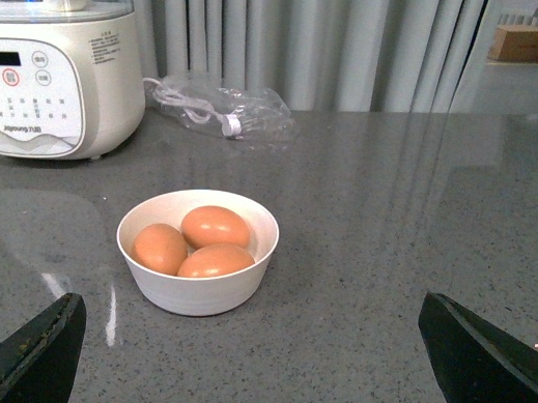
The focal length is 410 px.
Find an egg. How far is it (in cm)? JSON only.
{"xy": [218, 259], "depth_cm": 27.7}
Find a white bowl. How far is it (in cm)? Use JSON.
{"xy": [181, 295], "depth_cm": 27.1}
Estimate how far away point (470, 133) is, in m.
0.624
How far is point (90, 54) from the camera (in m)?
0.438
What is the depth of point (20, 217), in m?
0.406
